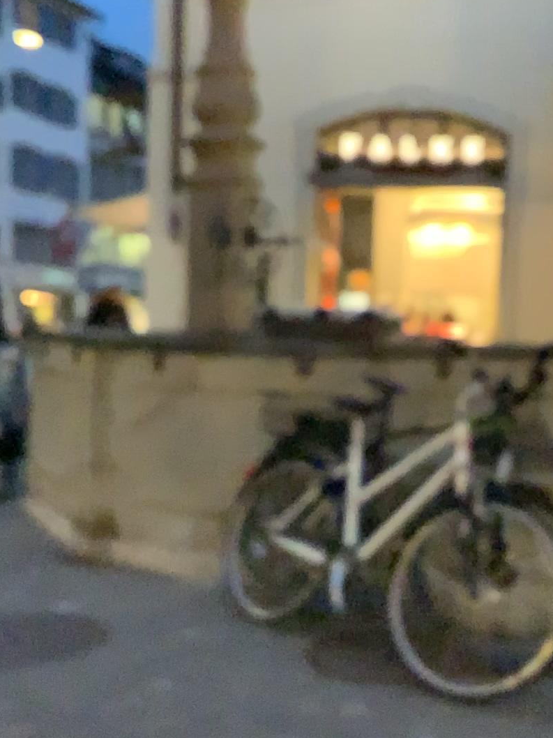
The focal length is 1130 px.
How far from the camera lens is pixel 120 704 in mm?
3591

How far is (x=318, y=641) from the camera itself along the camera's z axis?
4.26 meters

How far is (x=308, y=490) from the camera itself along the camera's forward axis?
15.0 feet

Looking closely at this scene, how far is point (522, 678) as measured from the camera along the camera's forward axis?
3574 millimetres

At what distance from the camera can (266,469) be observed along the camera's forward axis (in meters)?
4.91

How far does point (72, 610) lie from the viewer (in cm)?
473

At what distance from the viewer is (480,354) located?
4.21m

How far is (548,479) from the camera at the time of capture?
458 cm

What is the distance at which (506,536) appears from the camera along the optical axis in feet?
12.4
